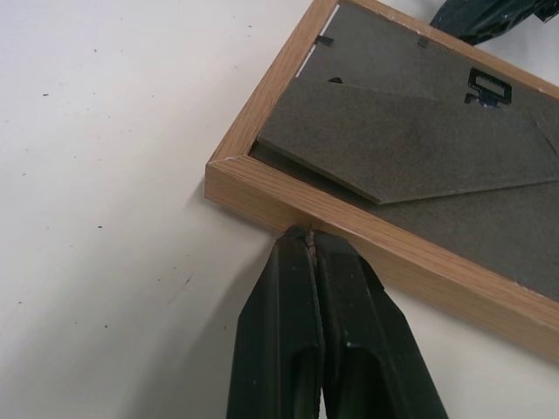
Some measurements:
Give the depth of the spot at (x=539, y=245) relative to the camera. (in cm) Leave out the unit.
11.2
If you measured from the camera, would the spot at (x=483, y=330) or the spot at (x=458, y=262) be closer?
spot at (x=458, y=262)
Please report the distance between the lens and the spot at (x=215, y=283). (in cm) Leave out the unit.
10.9
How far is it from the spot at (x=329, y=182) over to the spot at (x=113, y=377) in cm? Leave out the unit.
8.2
